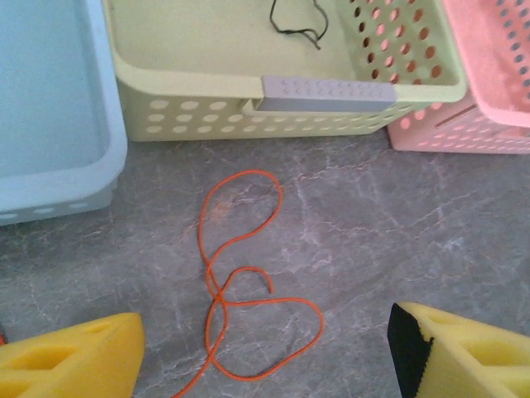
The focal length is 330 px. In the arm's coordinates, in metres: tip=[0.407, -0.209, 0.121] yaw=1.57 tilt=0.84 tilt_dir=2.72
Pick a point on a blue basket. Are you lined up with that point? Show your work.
Blue basket: pixel (63, 141)
Where the gripper would land if lowered vertically: (192, 310)
Offset right in the picture ≈ -0.078 m
Offset up in the picture ≈ 0.092 m
Picture right, in the arm's axes = (cos(yaw), sin(yaw)) = (cos(1.57), sin(1.57)) = (0.001, 1.000)
Picture up, in the arm's axes = (-sin(yaw), cos(yaw)) = (-1.000, 0.001)
Move = offset right · picture right + offset up · picture up = -0.078 · (0.001, 1.000) + 0.092 · (-1.000, 0.001) = (-0.092, -0.078) m
New position = tip + move = (0.407, -0.209) + (-0.092, -0.078) = (0.315, -0.287) m
Length of the move = √((-0.092)² + (-0.078)²) = 0.121 m
Lined up (within 0.02 m)? 0.121 ≥ 0.02, so no
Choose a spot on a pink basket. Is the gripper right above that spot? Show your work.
Pink basket: pixel (499, 54)
Where the gripper would land if lowered vertically: (192, 310)
Offset right in the picture ≈ 0.332 m
Offset up in the picture ≈ 0.269 m
Picture right, in the arm's axes = (cos(yaw), sin(yaw)) = (cos(1.57), sin(1.57)) = (0.001, 1.000)
Picture up, in the arm's axes = (-sin(yaw), cos(yaw)) = (-1.000, 0.001)
Move = offset right · picture right + offset up · picture up = 0.332 · (0.001, 1.000) + 0.269 · (-1.000, 0.001) = (-0.269, 0.332) m
New position = tip + move = (0.407, -0.209) + (-0.269, 0.332) = (0.138, 0.123) m
Length of the move = √((-0.269)² + 0.332²) = 0.427 m
Lined up (within 0.02 m)? 0.427 ≥ 0.02, so no
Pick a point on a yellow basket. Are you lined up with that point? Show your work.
Yellow basket: pixel (243, 68)
Where the gripper would land if lowered vertically: (192, 310)
Offset right in the picture ≈ 0.028 m
Offset up in the picture ≈ 0.169 m
Picture right, in the arm's axes = (cos(yaw), sin(yaw)) = (cos(1.57), sin(1.57)) = (0.001, 1.000)
Picture up, in the arm's axes = (-sin(yaw), cos(yaw)) = (-1.000, 0.001)
Move = offset right · picture right + offset up · picture up = 0.028 · (0.001, 1.000) + 0.169 · (-1.000, 0.001) = (-0.169, 0.028) m
New position = tip + move = (0.407, -0.209) + (-0.169, 0.028) = (0.238, -0.181) m
Length of the move = √((-0.169)² + 0.028²) = 0.171 m
Lined up (within 0.02 m)? 0.171 ≥ 0.02, so no
